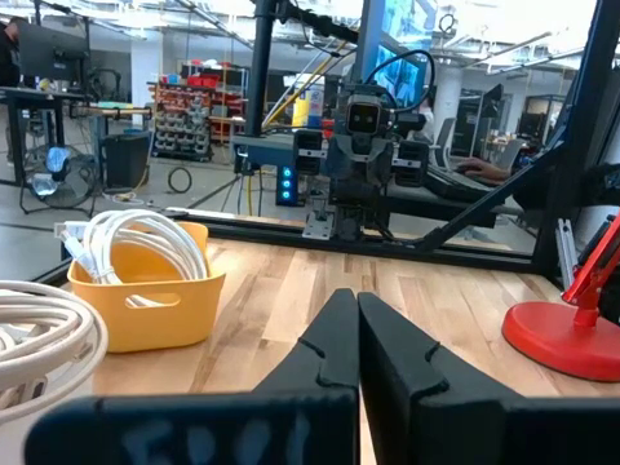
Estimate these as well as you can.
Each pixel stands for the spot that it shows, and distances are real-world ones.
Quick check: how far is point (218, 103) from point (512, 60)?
about 301.2 centimeters

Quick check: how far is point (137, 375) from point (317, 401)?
about 35.1 centimeters

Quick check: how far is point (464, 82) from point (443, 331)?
about 426.9 centimeters

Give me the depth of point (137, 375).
about 34.2 centimeters

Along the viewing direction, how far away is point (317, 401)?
about 3.7 centimeters

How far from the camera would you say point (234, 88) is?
about 446.1 centimeters

